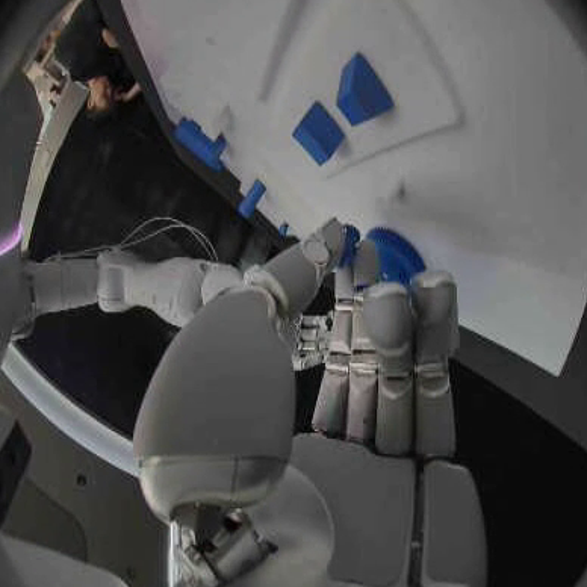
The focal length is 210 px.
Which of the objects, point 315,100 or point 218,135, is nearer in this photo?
point 315,100

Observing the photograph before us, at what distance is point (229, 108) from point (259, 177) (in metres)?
0.099

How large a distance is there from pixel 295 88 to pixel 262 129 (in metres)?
0.069

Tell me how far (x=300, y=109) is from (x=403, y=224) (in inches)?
3.53

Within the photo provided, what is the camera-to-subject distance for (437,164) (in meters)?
0.073

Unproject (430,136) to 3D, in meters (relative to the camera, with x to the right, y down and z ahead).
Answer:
(0.056, -0.054, 0.066)

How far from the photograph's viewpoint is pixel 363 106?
0.190 ft

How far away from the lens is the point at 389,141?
7.7 cm

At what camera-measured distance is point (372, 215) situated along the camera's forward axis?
0.150 meters

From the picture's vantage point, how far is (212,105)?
153 mm

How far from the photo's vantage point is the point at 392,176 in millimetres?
101

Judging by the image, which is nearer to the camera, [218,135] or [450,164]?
[450,164]

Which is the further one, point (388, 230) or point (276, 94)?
point (388, 230)

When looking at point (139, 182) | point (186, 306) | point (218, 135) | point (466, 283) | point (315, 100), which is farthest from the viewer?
point (139, 182)

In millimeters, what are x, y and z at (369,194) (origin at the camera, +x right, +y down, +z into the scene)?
(51, -55, 130)

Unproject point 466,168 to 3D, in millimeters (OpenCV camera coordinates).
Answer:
(71, -44, 62)

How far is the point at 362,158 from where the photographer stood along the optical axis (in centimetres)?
9.9

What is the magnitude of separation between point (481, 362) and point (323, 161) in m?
0.249

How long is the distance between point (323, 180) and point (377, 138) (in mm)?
79

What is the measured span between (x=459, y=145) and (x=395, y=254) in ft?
0.301

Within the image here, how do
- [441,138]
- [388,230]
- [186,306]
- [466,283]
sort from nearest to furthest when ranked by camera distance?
1. [441,138]
2. [466,283]
3. [388,230]
4. [186,306]

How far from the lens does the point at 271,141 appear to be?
0.515 ft

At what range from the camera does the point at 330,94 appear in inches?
3.11
